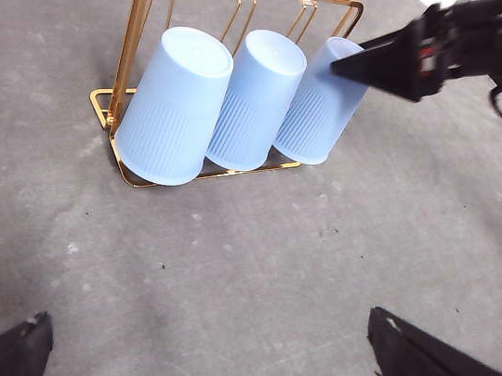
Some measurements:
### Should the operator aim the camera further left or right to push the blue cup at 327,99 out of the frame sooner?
left

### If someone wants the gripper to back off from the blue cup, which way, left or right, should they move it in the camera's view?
left

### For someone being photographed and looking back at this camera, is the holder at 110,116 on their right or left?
right

